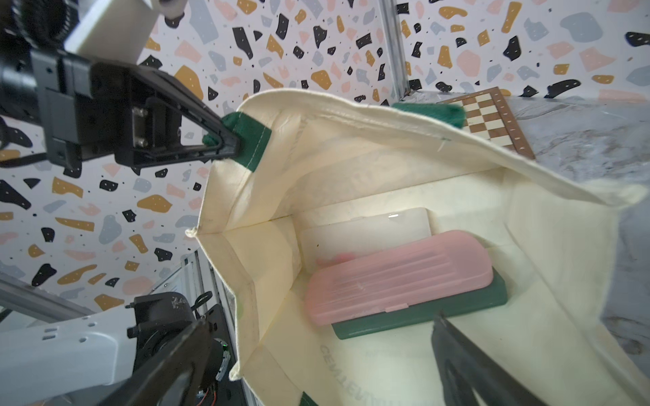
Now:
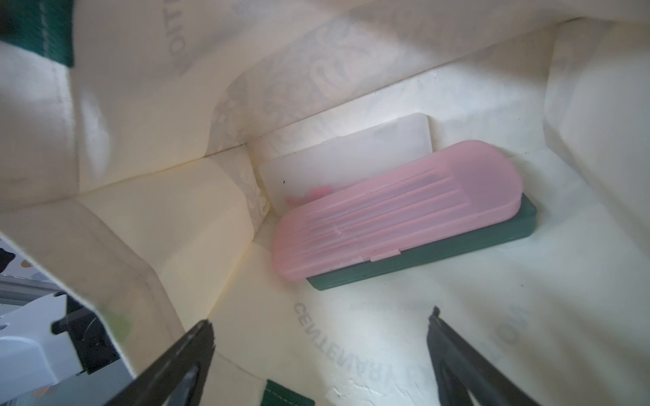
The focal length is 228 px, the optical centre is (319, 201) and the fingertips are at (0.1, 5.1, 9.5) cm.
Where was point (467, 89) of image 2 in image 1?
[454, 197]
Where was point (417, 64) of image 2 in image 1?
[419, 179]
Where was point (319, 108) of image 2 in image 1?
[351, 197]
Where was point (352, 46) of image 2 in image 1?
[379, 165]
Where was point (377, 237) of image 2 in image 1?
[390, 293]
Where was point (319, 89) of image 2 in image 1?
[354, 186]
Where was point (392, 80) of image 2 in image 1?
[403, 186]
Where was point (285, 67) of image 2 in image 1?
[335, 172]
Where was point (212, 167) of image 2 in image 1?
[274, 228]
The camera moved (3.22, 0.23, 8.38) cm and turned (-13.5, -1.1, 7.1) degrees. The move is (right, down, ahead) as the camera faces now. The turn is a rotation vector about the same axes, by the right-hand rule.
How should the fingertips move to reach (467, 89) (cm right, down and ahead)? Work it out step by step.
Match in image 1: (454, 197)
Lens distortion: small, but non-square pixels can throw off triangulation
Depth ≈ 21.9 cm
Right of the camera ≈ 14.2 cm
Down from the camera ≈ -10.1 cm
Offset = (right, down, depth) - fingertips = (14.2, -10.1, 21.9) - (0.1, 5.1, 9.5) = (14.1, -15.2, 12.4) cm
Between the fingers? no
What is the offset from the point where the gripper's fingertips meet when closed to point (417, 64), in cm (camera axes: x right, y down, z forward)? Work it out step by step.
Match in image 1: (419, 179)
Lens distortion: small, but non-square pixels can throw off triangulation
Depth ≈ 20.4 cm
Right of the camera ≈ 8.8 cm
Down from the camera ≈ -11.4 cm
Offset = (right, down, depth) - fingertips = (8.8, -11.4, 20.4) - (0.1, 5.1, 9.5) = (8.7, -16.5, 10.9) cm
Between the fingers? no
